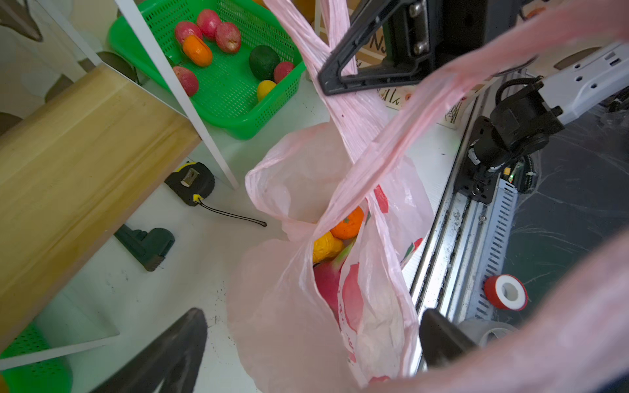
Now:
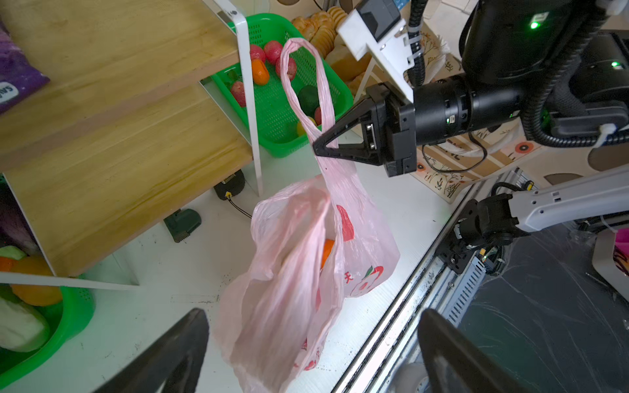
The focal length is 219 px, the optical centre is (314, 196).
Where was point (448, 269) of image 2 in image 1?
[474, 202]
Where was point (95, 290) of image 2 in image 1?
[67, 357]
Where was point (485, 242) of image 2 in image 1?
[510, 158]
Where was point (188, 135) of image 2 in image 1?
[110, 133]
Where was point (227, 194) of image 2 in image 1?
[195, 197]
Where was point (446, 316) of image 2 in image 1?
[487, 255]
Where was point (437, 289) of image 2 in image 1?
[468, 228]
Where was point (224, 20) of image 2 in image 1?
out of view
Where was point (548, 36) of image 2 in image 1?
moved
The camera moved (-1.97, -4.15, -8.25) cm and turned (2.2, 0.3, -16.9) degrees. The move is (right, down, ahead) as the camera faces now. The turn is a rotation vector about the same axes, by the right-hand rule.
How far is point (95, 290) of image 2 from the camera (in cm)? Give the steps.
Same point in image 1: (67, 357)
Lens distortion: small, but non-square pixels can throw off triangulation
Estimated depth ≈ 40.3 cm
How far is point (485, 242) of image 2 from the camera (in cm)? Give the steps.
Same point in image 1: (510, 158)
Lens distortion: small
With the camera's turn undone = (510, 158) rotated by (-2.2, -0.3, 16.9) degrees = (509, 225)
Shift in x = 509 - 485 = 24 px
Pixels from centre = 509 - 314 = 195 px
Depth = (focal length × move right - pixels from centre × move ahead) / shift = (219 × (-1.97) - 195 × (-8.25)) / 24 = (-431.43 - (-1608.75)) / 24 = 1177.32 / 24 = 49.1 cm
